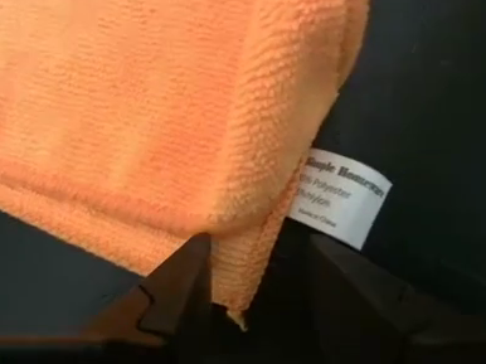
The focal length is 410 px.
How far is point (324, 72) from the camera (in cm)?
11.8
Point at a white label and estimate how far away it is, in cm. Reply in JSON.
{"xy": [345, 198], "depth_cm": 11.6}
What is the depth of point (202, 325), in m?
0.087
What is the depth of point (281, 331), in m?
0.115
